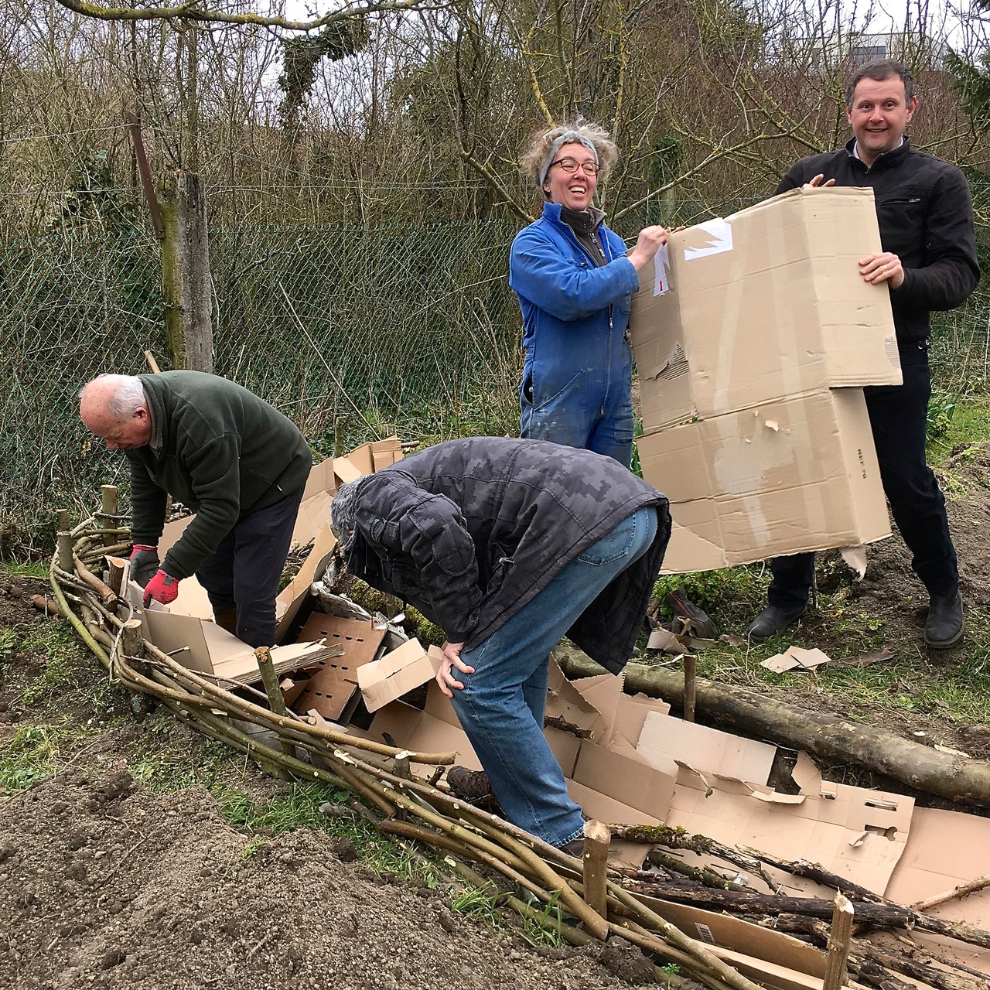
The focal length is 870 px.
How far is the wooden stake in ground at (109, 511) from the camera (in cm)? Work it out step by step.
Edge pixels: (109, 484), (109, 545)
Actual span ~ 30.4 cm
Span in pixels = 545 - 484 = 61 px
Distance from the camera = focal length * actual span / span in pixels = 870 * 30.4 / 61 = 433.6 cm
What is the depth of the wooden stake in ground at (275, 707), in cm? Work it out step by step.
Edge pixels: (261, 647), (291, 756)
Actual span ~ 35.5 cm
Span in pixels = sqrt((291 - 261)**2 + (756 - 647)**2) = 113 px
Distance from the camera = focal length * actual span / span in pixels = 870 * 35.5 / 113 = 273.3 cm
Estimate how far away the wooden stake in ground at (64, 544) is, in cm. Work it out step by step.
Edge pixels: (64, 508), (65, 571)
Actual span ~ 29.2 cm
Span in pixels = sqrt((65 - 64)**2 + (571 - 508)**2) = 63 px
Distance from the camera = focal length * actual span / span in pixels = 870 * 29.2 / 63 = 403.2 cm
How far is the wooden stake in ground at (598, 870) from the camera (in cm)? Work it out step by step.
Edge pixels: (599, 820), (595, 911)
Actual span ~ 21.0 cm
Span in pixels = sqrt((599 - 595)**2 + (911 - 820)**2) = 91 px
Distance from the camera = focal length * actual span / span in pixels = 870 * 21.0 / 91 = 200.8 cm
